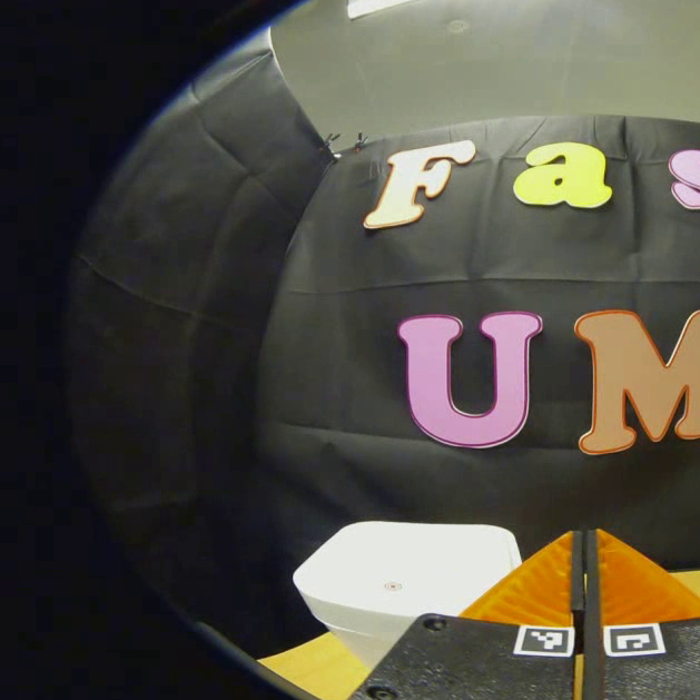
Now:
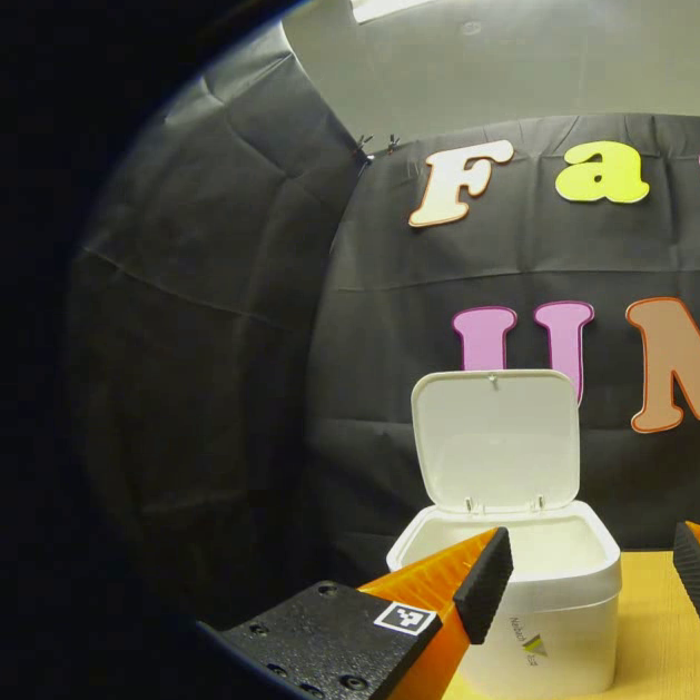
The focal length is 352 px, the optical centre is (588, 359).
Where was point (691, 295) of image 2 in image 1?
[649, 308]
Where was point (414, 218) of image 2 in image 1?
[369, 220]
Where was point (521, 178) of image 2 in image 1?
[480, 180]
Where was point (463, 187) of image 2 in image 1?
[420, 188]
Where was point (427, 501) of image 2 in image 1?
[371, 513]
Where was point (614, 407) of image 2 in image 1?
[562, 425]
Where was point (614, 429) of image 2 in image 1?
[562, 448]
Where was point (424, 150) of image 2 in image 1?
[388, 150]
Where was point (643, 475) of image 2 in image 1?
[593, 497]
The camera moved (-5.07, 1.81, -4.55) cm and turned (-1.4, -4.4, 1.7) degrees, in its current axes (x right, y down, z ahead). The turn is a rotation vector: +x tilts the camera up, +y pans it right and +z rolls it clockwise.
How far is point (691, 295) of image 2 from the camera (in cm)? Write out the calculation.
Match in image 1: (649, 308)
Lens distortion: too large to triangulate
Depth ≈ 70.6 cm
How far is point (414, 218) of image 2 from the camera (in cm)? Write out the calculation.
Match in image 1: (369, 220)
Lens distortion: too large to triangulate
Depth ≈ 78.3 cm
